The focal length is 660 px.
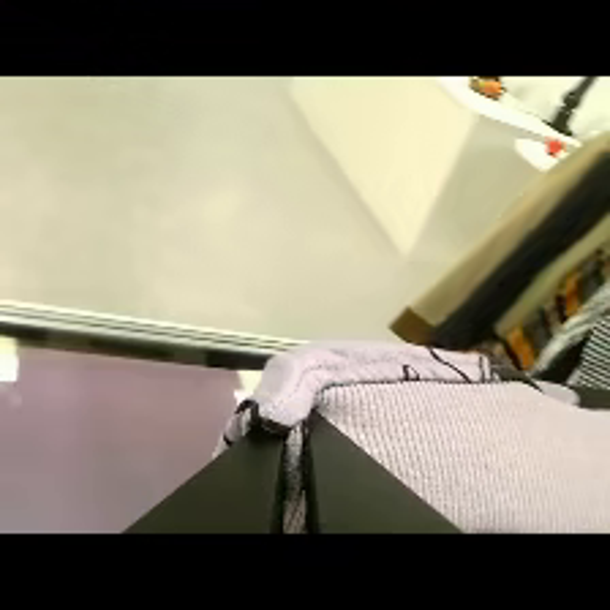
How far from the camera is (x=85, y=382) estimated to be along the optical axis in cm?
98.2

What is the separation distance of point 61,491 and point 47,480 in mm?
23

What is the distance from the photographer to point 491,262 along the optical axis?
4.786ft

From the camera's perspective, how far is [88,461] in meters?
0.872

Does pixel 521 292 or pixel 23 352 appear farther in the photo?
pixel 521 292

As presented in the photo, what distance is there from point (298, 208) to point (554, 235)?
0.555 metres

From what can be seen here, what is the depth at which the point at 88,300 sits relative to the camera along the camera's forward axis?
1316mm

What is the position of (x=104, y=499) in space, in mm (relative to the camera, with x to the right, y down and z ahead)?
(-229, 235, 834)

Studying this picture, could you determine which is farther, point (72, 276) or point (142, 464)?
point (72, 276)

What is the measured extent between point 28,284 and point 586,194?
1.119 m

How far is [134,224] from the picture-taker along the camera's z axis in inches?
54.30

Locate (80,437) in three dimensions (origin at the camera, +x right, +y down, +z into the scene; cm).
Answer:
(-28.1, 16.7, 89.9)

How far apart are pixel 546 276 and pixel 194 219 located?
0.769 metres

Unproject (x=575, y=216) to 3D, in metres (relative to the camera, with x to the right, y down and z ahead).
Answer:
(0.595, -0.203, 1.335)

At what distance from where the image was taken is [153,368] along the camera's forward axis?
1056mm

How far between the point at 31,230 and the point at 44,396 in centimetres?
50.0

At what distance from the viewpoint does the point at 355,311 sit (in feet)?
5.259

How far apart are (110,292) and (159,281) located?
0.346 ft

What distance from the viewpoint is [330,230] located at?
1.544 metres

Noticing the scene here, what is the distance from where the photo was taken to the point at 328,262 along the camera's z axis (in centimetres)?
156.6

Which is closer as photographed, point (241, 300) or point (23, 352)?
point (23, 352)
